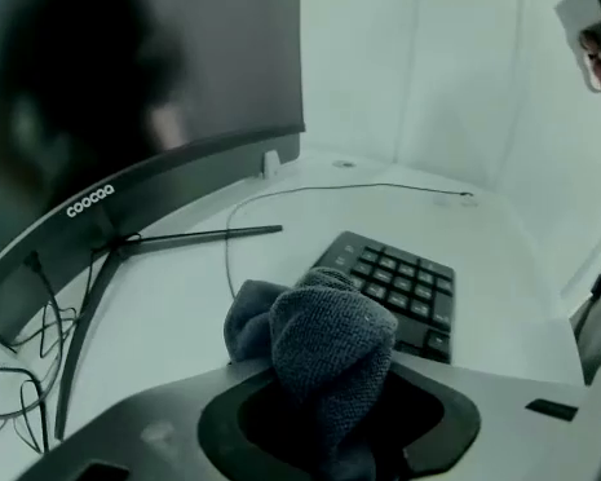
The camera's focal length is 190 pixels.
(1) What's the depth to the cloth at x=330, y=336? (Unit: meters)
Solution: 0.07
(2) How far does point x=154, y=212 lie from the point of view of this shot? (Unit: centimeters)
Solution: 27
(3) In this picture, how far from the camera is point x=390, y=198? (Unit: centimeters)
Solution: 33
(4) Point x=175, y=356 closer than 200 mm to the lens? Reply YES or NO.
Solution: YES
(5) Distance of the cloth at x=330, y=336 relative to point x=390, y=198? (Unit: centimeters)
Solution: 33
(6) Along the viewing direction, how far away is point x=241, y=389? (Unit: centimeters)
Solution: 6
